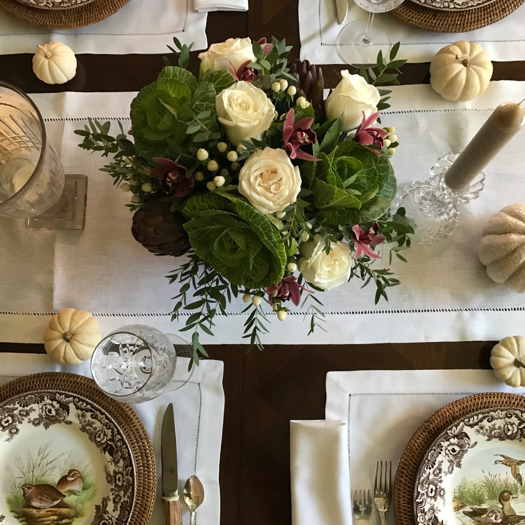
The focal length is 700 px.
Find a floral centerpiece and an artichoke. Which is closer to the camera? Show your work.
Floral centerpiece: pixel (259, 180), depth ≈ 70.1 cm
Artichoke: pixel (160, 228), depth ≈ 79.0 cm
Depths: 70.1 < 79.0
Closer to the camera: floral centerpiece
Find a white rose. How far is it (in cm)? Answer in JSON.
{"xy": [269, 180], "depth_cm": 70.0}
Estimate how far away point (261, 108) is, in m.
0.711
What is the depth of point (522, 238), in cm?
93.8
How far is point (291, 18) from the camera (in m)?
1.089
